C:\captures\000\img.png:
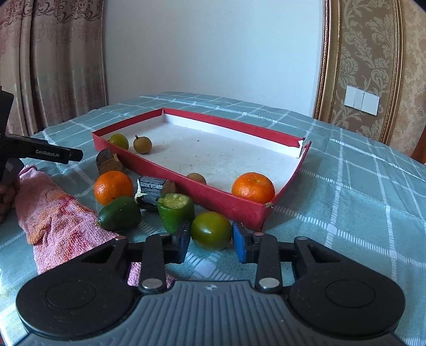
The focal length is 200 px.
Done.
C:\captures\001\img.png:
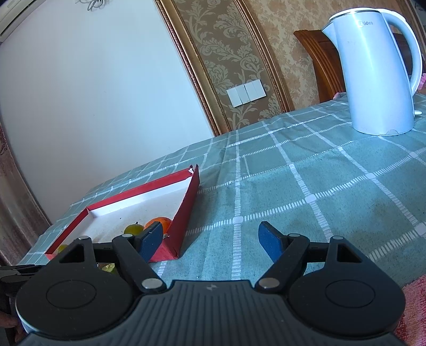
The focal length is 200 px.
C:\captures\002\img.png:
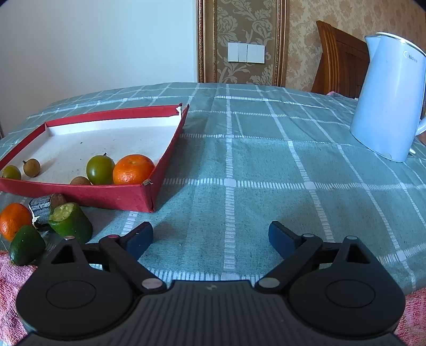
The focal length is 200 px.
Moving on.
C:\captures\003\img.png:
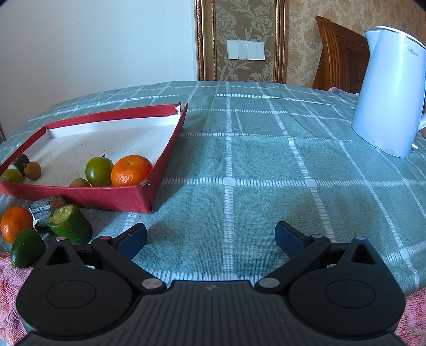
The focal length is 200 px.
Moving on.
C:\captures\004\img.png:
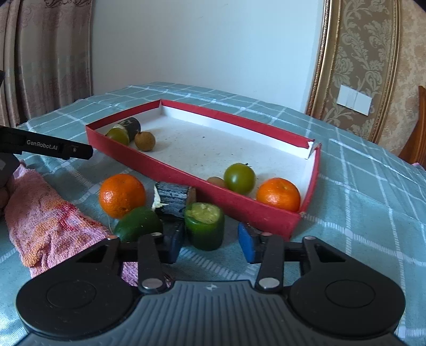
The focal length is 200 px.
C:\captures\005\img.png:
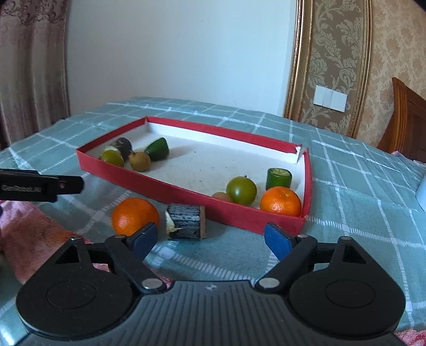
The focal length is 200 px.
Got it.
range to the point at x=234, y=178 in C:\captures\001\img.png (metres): 0.34
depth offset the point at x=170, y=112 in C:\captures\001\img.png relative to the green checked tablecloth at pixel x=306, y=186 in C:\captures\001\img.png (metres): 0.69
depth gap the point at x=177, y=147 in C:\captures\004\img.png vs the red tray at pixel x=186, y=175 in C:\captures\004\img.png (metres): 0.11
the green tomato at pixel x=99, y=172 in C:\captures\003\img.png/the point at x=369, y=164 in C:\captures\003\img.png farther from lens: point at x=369, y=164 in C:\captures\003\img.png
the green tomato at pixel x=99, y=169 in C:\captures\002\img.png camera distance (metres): 0.18
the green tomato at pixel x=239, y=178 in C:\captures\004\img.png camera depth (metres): 0.20
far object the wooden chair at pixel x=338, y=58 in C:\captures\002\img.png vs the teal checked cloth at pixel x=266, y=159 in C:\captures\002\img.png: wooden chair
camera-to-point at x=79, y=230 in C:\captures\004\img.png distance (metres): 0.13
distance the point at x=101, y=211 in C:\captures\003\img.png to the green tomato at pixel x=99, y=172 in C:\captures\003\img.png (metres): 0.04
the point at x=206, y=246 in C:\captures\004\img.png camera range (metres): 0.15
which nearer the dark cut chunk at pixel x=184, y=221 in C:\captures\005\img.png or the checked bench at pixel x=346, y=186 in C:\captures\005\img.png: dark cut chunk
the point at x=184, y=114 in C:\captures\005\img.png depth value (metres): 0.54
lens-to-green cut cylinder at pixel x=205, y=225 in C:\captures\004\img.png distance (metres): 0.14
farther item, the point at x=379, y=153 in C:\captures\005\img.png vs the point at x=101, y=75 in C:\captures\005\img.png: point at x=101, y=75 in C:\captures\005\img.png
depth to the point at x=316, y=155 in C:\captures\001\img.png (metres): 0.29
